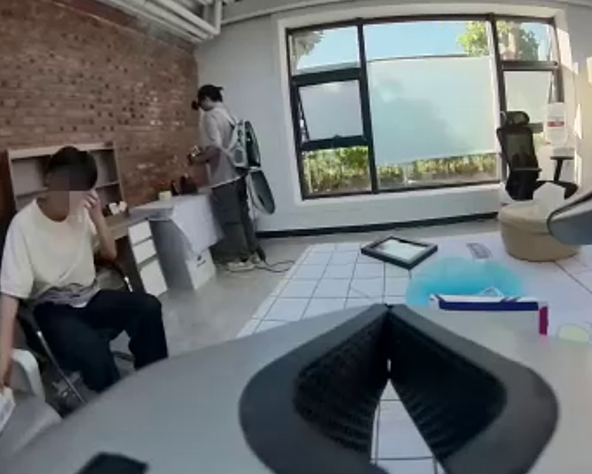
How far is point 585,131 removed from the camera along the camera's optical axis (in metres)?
1.594

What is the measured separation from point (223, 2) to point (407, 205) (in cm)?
326.0

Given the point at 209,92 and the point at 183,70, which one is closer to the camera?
the point at 209,92

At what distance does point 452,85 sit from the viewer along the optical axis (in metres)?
2.335

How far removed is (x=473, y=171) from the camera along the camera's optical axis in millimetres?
2593

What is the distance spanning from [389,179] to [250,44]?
233.0 centimetres

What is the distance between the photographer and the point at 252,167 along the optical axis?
7.721 ft

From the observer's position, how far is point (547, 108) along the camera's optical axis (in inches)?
65.11

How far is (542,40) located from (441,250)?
12.037ft

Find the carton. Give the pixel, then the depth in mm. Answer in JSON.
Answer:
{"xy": [485, 301], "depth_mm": 224}

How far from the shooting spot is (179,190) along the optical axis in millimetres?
2707

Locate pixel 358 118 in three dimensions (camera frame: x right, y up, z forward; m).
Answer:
(0.686, 1.379, 2.830)

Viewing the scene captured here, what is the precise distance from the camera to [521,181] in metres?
1.635

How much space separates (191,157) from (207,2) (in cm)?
191.7

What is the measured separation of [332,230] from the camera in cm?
312.8

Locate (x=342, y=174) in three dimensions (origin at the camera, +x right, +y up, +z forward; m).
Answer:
(0.549, 0.752, 3.121)

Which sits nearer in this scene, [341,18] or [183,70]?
[341,18]
